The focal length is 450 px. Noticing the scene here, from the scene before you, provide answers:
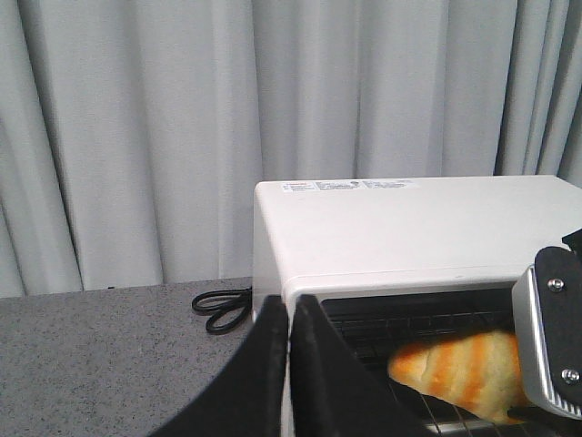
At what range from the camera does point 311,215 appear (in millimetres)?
393

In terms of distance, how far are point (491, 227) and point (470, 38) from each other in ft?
1.13

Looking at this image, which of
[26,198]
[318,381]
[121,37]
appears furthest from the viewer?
[26,198]

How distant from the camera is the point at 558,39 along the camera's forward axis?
2.087ft

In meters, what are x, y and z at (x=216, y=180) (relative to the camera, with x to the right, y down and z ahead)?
(-0.100, -0.026, 0.601)

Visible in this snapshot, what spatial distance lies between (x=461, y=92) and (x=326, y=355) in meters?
0.64

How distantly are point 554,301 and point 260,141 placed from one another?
0.45m

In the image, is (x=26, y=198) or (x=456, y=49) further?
(x=456, y=49)

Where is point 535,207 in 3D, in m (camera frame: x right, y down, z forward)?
(0.232, 0.006, 0.431)

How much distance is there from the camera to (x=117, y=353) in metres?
0.51

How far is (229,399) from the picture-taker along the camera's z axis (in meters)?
0.07

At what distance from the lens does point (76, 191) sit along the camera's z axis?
0.56 meters

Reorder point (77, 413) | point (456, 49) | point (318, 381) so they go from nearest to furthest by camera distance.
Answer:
1. point (318, 381)
2. point (77, 413)
3. point (456, 49)

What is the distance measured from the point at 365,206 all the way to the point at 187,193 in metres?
0.28

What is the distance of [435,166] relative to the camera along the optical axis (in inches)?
26.42

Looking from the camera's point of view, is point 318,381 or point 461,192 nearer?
point 318,381

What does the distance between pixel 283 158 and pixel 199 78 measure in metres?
0.16

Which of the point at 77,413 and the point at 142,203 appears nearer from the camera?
the point at 77,413

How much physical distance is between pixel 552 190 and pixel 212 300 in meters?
0.43

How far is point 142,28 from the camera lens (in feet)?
1.70

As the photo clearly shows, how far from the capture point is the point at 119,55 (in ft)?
1.68

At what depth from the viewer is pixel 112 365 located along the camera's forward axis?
1.631ft

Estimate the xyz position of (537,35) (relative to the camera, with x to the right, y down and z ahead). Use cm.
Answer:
(33.9, -22.7, 62.2)
